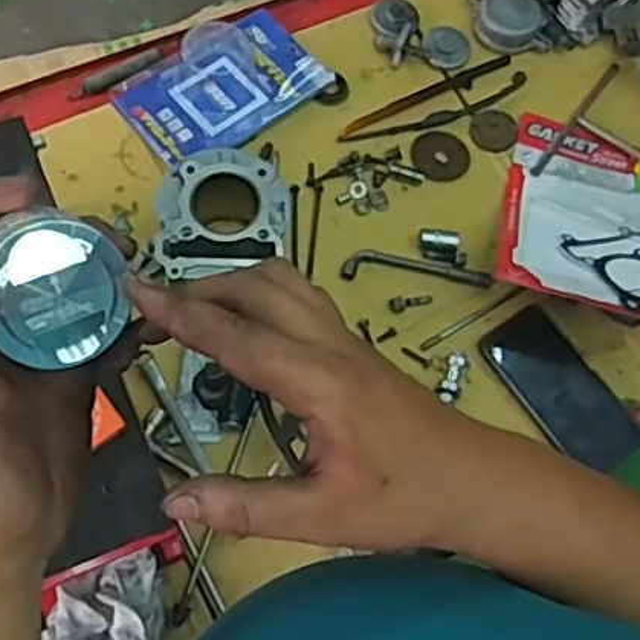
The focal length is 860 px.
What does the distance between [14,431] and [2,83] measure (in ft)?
4.973

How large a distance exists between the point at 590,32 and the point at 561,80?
6.0cm

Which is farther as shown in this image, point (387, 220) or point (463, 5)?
point (463, 5)

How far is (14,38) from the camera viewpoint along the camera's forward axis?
5.738 ft

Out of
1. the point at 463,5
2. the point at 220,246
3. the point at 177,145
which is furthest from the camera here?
the point at 463,5

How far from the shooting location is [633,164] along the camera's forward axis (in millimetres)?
945

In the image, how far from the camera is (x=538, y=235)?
84.3 cm

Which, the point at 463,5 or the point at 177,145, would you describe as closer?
the point at 177,145

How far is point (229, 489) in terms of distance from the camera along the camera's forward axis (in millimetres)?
327

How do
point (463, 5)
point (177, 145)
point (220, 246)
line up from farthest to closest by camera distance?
point (463, 5) → point (177, 145) → point (220, 246)

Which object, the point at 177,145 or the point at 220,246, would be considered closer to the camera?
the point at 220,246

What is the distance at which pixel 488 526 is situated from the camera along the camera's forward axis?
354 millimetres

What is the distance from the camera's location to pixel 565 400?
0.818m

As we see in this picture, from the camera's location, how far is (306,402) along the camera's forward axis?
32.7cm

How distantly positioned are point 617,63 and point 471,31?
0.557 feet

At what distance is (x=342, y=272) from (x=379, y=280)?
3.7cm

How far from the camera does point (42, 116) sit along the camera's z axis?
882 millimetres

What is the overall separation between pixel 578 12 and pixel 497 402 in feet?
1.491

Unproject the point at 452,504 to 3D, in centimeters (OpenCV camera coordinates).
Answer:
(5.3, 7.4, 34.3)

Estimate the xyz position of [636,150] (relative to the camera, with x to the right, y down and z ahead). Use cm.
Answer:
(34.7, -18.6, 95.1)

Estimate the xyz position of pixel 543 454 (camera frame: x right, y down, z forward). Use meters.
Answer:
(0.097, 0.059, 0.377)

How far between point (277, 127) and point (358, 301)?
8.14 inches

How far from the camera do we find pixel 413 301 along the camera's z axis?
0.842 meters
